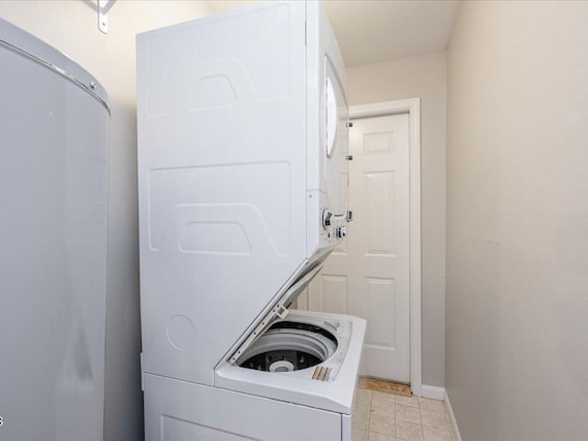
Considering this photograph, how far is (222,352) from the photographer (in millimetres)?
1106

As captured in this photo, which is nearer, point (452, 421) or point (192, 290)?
point (192, 290)

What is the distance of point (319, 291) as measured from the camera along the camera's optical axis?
9.63 feet

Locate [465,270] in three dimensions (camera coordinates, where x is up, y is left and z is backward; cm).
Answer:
(-33, -113, -184)

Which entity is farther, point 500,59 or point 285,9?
point 500,59

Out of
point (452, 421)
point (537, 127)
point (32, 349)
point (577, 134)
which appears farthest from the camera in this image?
point (452, 421)

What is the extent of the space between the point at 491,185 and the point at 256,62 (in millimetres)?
1248

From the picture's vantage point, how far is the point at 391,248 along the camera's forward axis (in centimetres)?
271

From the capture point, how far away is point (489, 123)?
142 cm

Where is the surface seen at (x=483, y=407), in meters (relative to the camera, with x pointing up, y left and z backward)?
(-0.99, -1.00, -1.48)

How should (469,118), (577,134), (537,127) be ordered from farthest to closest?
(469,118) → (537,127) → (577,134)

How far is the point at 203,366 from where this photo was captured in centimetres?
114

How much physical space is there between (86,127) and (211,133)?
58 centimetres

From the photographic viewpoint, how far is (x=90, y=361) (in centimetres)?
59

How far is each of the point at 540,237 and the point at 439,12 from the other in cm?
188

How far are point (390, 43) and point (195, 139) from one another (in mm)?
2069

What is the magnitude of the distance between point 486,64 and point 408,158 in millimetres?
1213

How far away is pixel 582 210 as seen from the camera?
75 cm

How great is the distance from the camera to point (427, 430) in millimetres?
2098

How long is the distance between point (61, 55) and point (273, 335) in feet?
4.92

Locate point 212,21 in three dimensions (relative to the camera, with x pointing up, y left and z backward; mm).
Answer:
(785, 321, -1113)

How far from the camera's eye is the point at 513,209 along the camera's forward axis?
1151 millimetres

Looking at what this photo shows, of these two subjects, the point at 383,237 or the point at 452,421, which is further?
the point at 383,237
